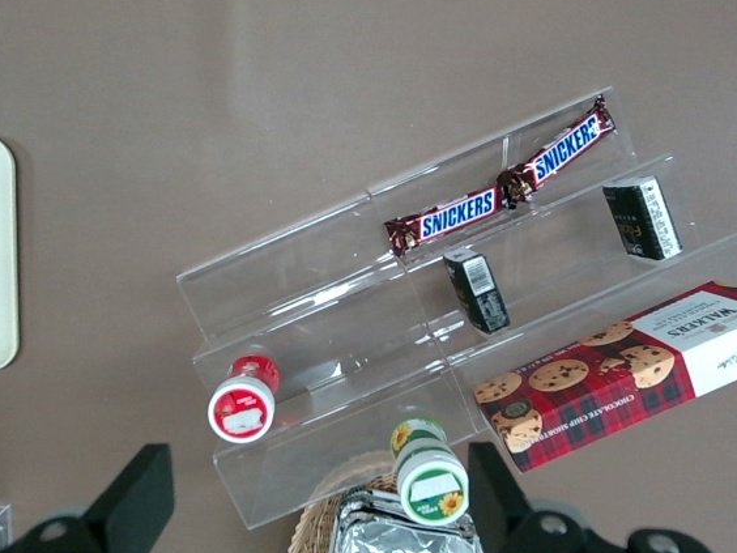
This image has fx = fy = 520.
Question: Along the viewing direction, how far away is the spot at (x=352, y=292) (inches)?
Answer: About 23 in from the camera.

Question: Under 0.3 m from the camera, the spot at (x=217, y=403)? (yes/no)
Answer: No

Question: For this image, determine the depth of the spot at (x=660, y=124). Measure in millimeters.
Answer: It's about 592 mm away.

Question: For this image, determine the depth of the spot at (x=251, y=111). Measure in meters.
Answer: 0.56 m, roughly.

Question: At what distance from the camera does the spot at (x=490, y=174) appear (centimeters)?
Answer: 58 cm, roughly.

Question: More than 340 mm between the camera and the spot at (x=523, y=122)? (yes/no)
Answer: Yes

